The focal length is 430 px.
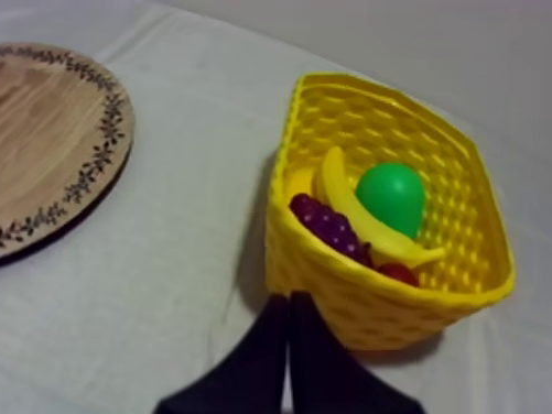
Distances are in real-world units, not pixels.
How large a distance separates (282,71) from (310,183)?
0.213 m

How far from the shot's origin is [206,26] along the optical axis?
57.2 centimetres

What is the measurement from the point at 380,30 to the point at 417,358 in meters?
0.459

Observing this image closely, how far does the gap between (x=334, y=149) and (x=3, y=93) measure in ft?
1.140

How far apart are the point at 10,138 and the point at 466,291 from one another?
0.409 m

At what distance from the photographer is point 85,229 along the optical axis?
0.303 m

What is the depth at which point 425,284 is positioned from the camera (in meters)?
0.348

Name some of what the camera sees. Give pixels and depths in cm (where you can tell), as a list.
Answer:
- small red fruit [399,274]
- banana [344,210]
- green pear [393,196]: 35.9 cm
- yellow basket [386,309]: 23.4 cm

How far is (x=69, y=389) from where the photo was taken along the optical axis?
22.3 centimetres

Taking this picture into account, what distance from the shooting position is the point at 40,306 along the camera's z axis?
25.1 cm

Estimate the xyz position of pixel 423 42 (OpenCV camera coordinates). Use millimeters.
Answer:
(213, -242, 568)

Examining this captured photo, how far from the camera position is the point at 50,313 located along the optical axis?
25.0cm

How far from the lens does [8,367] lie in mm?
216

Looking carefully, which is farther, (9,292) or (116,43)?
(116,43)

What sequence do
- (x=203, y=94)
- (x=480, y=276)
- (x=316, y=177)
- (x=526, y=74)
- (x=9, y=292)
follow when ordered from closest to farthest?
(x=9, y=292), (x=480, y=276), (x=316, y=177), (x=203, y=94), (x=526, y=74)

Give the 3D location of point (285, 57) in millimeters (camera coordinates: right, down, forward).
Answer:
(12, -209, 574)

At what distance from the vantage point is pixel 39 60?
40.8 cm

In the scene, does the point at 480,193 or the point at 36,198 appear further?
the point at 480,193
